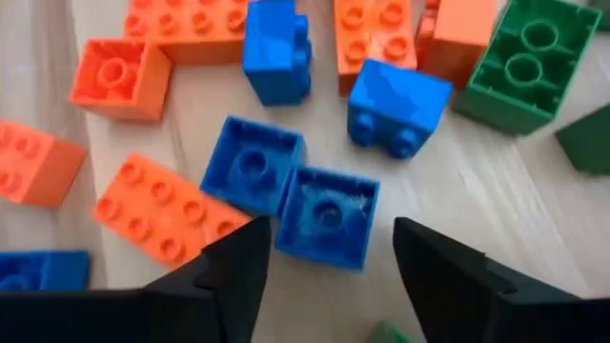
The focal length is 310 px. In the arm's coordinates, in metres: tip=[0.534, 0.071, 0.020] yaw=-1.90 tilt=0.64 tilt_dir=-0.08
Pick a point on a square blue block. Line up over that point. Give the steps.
Square blue block: pixel (327, 214)
Going straight down, the gripper lands at: (335, 226)
Offset right in the image ≈ -0.004 m
Offset up in the image ≈ 0.004 m
Image right, in the arm's axes = (cos(yaw), sin(yaw)) = (cos(-1.90), sin(-1.90)) = (-0.323, -0.946)
Image up, in the arm's axes = (-sin(yaw), cos(yaw)) = (0.946, -0.323)
Move = offset right × image right + offset up × image up = -0.004 × (-0.323, -0.946) + 0.004 × (0.946, -0.323) = (0.005, 0.002) m
Target = tip + move = (0.534, 0.071) + (0.005, 0.002) = (0.539, 0.073) m
Length of the move = √(0.005² + 0.002²) = 0.005 m
Lined up already (within 0.02 m)? 0.005 < 0.02, so yes
